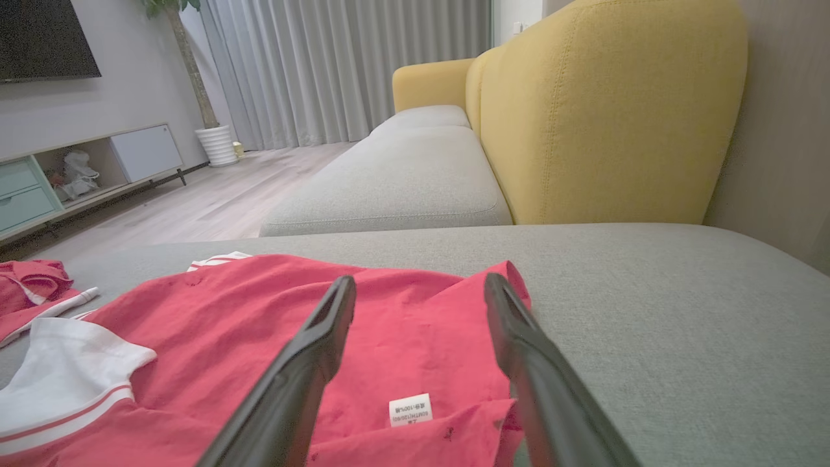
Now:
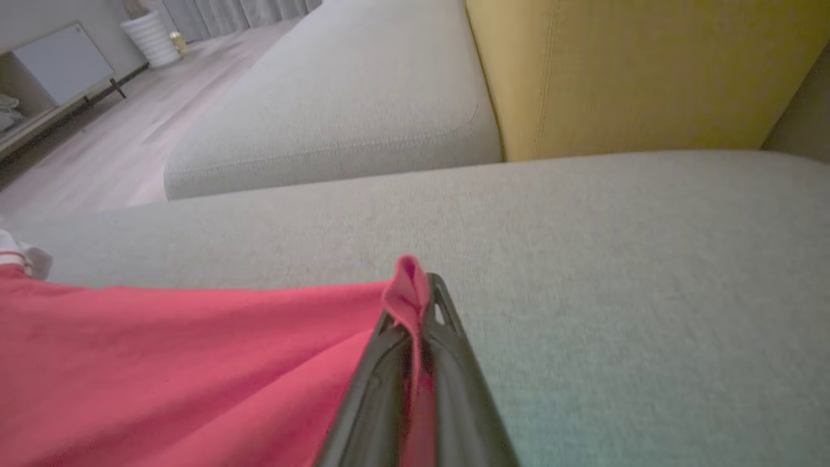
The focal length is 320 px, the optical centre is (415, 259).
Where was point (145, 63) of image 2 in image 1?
[207, 162]
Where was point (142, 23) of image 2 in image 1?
[213, 132]
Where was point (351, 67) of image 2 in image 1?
[407, 170]
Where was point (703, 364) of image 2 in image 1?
[641, 295]
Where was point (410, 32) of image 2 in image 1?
[446, 154]
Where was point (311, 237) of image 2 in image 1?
[405, 247]
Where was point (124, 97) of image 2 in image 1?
[185, 184]
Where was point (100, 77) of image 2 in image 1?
[170, 166]
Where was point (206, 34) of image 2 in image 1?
[261, 146]
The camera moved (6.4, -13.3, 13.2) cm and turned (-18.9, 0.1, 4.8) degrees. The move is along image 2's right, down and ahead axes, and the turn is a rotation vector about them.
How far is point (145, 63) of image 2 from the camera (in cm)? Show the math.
In image 1: (207, 162)
Lens distortion: too large to triangulate
Depth by eye ≈ 265.0 cm
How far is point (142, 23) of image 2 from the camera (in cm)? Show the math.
In image 1: (213, 132)
Lens distortion: too large to triangulate
Depth by eye ≈ 241.2 cm
